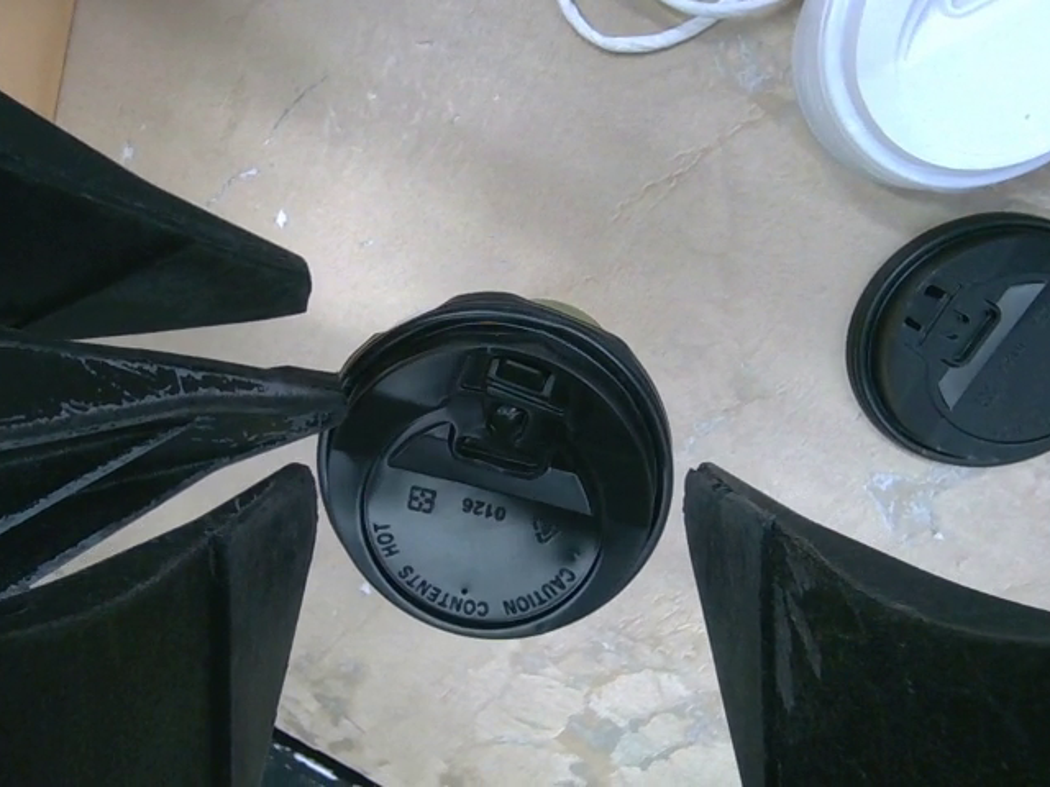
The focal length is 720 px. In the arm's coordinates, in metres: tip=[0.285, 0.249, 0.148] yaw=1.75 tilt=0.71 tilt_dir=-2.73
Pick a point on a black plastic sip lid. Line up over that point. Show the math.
Black plastic sip lid: pixel (993, 320)
Spot straight below the gripper: (516, 451)
Error right in the image ≈ 0.144 m
Error up in the image ≈ 0.025 m
Image right, in the arm's axes = (cos(yaw), sin(yaw)) = (cos(1.75), sin(1.75)) = (-0.178, 0.984)
Image up, in the arm's axes = (-sin(yaw), cos(yaw)) = (-0.984, -0.178)
Move = error right × image right + error up × image up = 0.144 × (-0.178, 0.984) + 0.025 × (-0.984, -0.178) = (-0.050, 0.137) m
New position = tip + move = (0.285, 0.249) + (-0.050, 0.137) = (0.235, 0.386) m
Distance to move = √((-0.050)² + 0.137²) = 0.146 m
Lined up to begin with (within 0.02 m)? 0.146 ≥ 0.02, so no
